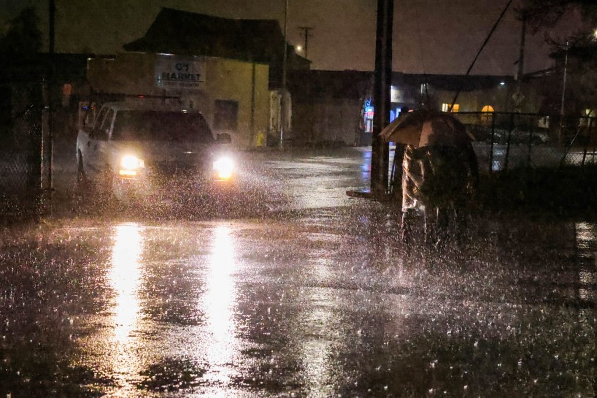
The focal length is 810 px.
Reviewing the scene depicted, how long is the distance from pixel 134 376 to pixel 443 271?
4.81 m

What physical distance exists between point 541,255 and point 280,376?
20.6 ft

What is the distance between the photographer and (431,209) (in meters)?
10.4

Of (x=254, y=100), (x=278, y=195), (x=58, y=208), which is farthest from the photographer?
(x=254, y=100)

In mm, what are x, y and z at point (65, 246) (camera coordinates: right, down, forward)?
(-2929, 598, 10242)

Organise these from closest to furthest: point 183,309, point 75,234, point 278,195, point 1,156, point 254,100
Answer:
point 183,309, point 75,234, point 278,195, point 1,156, point 254,100

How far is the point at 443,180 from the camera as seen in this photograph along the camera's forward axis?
1012cm

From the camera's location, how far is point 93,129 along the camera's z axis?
15906 mm

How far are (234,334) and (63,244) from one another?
474 centimetres

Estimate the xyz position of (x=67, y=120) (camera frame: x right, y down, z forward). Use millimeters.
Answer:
(-11415, -3872, 40219)

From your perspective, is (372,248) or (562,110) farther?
(562,110)

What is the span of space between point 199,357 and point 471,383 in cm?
188

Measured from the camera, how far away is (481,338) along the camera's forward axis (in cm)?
641

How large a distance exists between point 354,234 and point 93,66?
35808 millimetres

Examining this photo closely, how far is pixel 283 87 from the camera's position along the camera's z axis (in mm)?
45906

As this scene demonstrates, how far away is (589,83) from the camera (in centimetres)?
4884

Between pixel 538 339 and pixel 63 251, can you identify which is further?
pixel 63 251

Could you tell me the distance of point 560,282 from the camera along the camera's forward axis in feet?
29.4

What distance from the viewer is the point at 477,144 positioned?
43719 mm

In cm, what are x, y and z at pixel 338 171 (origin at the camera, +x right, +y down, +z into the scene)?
(127, -86, 2595)

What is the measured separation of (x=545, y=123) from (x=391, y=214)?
33.6 meters

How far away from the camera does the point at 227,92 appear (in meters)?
45.2

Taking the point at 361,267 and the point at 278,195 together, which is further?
the point at 278,195
